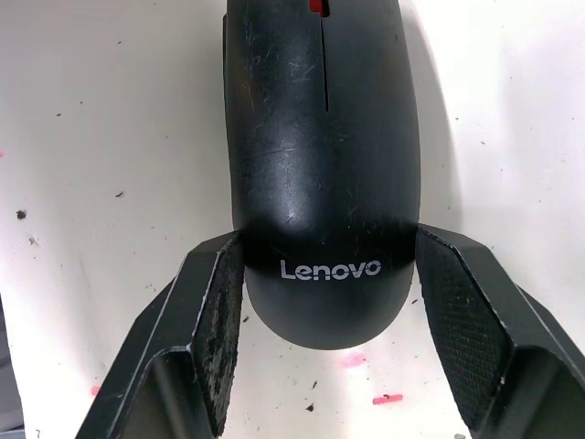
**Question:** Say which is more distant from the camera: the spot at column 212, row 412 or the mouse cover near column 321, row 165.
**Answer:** mouse cover near column 321, row 165

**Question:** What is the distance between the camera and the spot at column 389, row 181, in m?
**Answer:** 0.090

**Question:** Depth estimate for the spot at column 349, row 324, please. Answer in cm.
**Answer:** 9.2

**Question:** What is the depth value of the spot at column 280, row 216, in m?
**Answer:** 0.088

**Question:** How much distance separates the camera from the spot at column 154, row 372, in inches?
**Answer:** 2.2

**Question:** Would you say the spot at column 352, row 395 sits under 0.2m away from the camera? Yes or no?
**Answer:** yes

